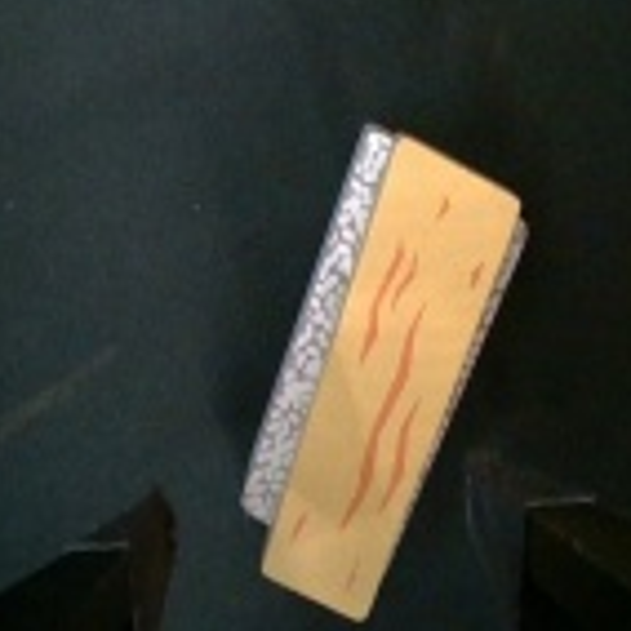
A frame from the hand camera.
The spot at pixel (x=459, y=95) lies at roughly sixteen centimetres from the camera.
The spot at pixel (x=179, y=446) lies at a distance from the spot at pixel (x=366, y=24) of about nine centimetres.
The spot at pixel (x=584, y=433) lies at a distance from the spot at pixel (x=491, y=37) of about seven centimetres.
